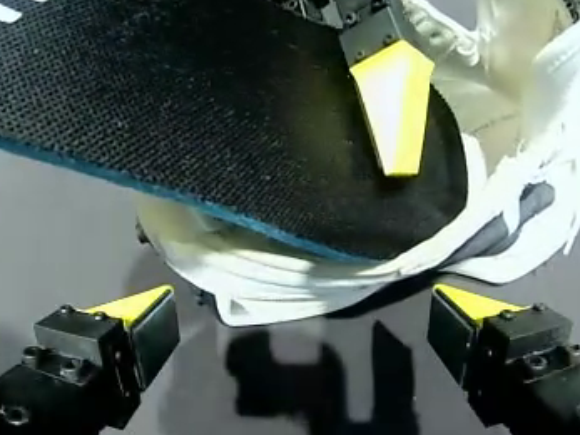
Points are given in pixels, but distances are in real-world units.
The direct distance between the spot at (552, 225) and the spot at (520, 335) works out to 11.5 centimetres.
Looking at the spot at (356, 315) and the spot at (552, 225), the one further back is the spot at (356, 315).
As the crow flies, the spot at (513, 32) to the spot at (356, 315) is 15.8 centimetres.
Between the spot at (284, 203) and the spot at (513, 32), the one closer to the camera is the spot at (284, 203).
